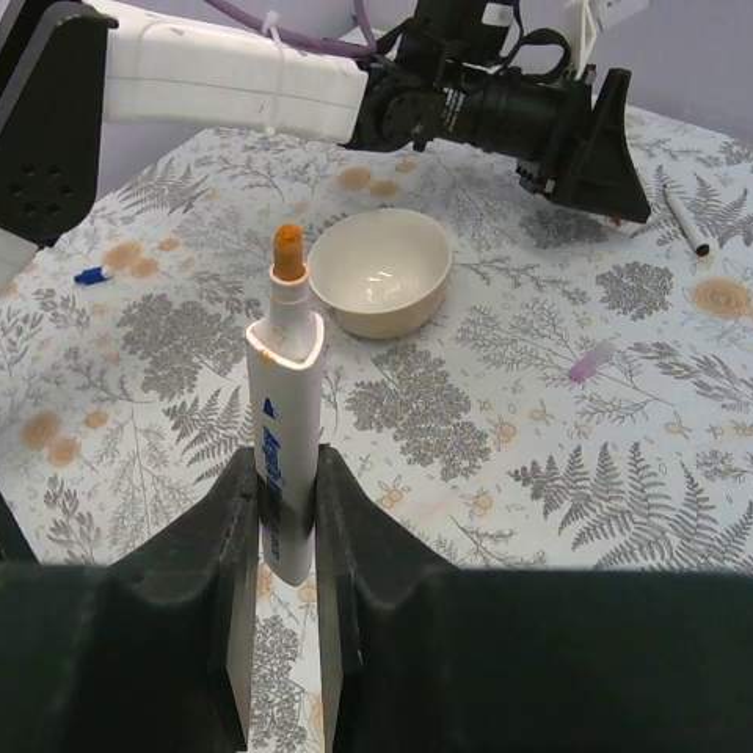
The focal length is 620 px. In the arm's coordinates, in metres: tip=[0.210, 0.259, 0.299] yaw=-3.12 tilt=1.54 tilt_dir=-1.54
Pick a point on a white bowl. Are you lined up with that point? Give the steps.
White bowl: at (380, 265)
Where the gripper would land, going straight down: (406, 700)
Error right in the image ≈ 0.016 m (measured in the arm's xy plane; from this camera angle, the point appears left of the landing spot)
Error up in the image ≈ 0.339 m
Image right, in the arm's axes = (cos(yaw), sin(yaw)) = (cos(-3.12), sin(-3.12)) = (-1.000, -0.022)
Image up, in the arm's axes = (-sin(yaw), cos(yaw)) = (0.022, -1.000)
Move = error right × image right + error up × image up = 0.016 × (-1.000, -0.022) + 0.339 × (0.022, -1.000) = (-0.009, -0.339) m
New position = tip + move = (0.210, 0.259) + (-0.009, -0.339) = (0.201, -0.080) m
Length of the move = √((-0.009)² + (-0.339)²) = 0.339 m
Lined up (within 0.02 m)? 0.339 ≥ 0.02, so no
